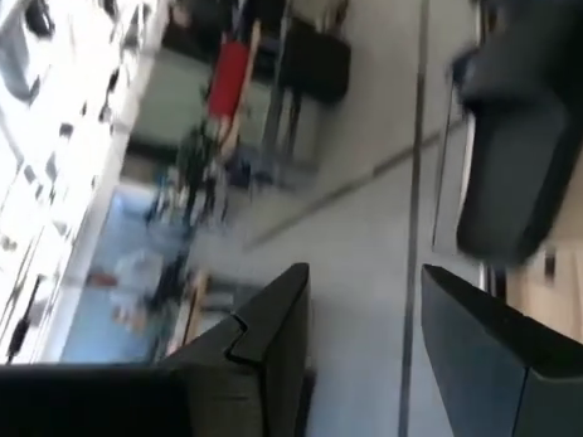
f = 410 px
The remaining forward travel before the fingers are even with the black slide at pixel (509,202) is 222 mm.
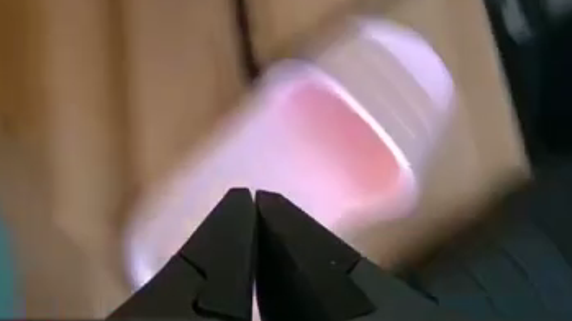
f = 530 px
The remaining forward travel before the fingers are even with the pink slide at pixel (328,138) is 201 mm.
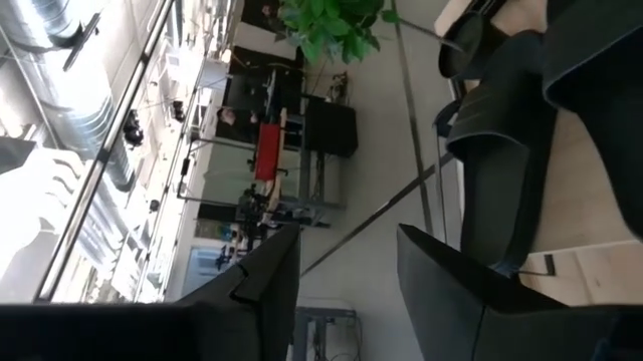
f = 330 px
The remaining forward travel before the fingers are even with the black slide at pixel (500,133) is 221 mm.
